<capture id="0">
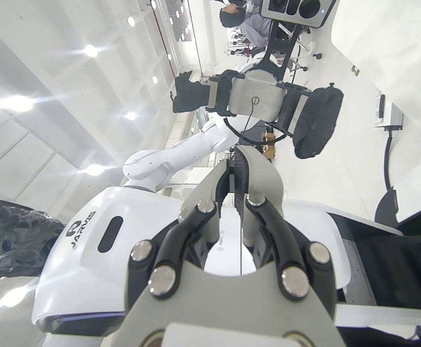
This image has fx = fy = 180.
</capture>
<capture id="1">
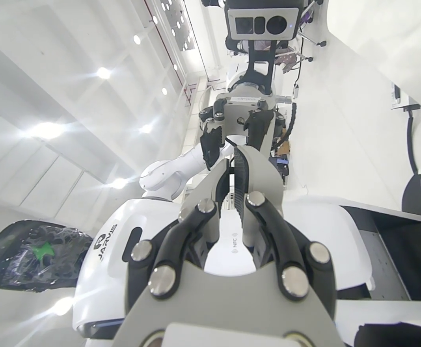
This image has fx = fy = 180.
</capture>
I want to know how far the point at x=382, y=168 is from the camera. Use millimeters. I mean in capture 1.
1117 mm
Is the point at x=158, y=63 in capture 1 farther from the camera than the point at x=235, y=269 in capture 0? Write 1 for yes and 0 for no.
1
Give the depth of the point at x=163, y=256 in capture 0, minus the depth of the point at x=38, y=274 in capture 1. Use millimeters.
-440 mm
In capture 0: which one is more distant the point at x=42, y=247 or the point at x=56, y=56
the point at x=56, y=56
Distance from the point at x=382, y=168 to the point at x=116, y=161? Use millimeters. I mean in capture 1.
5390 mm
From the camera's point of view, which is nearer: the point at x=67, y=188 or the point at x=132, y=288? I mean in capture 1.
the point at x=132, y=288
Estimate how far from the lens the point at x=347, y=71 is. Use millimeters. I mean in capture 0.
1315 mm
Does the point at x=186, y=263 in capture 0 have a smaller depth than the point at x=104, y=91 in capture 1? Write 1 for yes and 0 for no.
1
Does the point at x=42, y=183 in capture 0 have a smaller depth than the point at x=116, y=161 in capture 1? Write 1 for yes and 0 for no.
1
